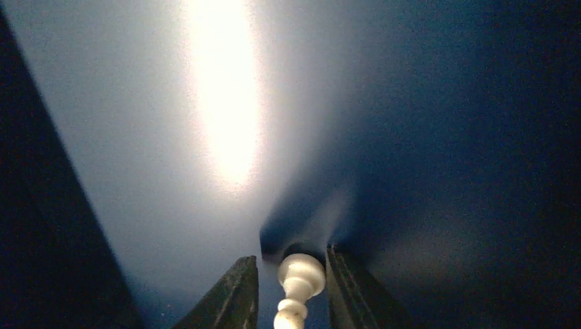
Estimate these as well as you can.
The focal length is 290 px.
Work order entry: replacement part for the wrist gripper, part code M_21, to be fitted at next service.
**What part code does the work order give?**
M_21

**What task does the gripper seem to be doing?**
Handling a small white round-ended object

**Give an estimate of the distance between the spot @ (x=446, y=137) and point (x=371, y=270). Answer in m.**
0.048

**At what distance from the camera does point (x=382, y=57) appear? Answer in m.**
0.064

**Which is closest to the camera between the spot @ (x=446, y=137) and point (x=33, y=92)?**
spot @ (x=446, y=137)

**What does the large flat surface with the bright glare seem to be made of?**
It seems to be made of smooth metal or plastic with a satin sheen.

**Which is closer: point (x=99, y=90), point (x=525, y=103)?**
point (x=525, y=103)

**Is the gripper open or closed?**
Nearly closed, around the white object

